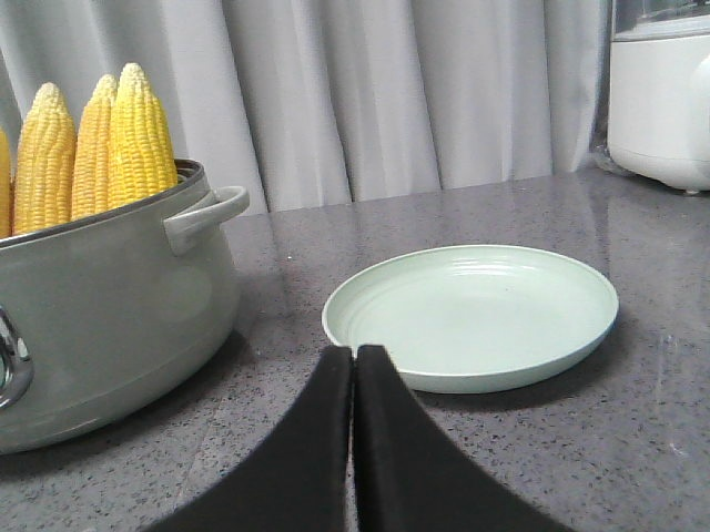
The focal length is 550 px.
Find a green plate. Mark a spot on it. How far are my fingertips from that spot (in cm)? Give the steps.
Where the fingertips would meet: at (356, 385), depth ≈ 12.0 cm
Green plate: at (477, 311), depth ≈ 40.7 cm
Ahead = object depth - fingertip depth = 40.7 - 12.0 = 28.7 cm
Right of the fingertips ≈ 9.0 cm
Down from the fingertips ≈ 1.7 cm
Straight-line distance = √(ahead² + right² + down²) = √(28.7² + 9.0² + 1.7²) = 30.1 cm
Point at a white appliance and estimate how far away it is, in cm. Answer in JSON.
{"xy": [659, 90], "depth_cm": 57.6}
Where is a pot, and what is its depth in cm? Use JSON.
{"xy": [99, 299], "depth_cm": 30.7}
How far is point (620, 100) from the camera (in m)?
0.65
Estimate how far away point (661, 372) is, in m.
0.32
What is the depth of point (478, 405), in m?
0.31
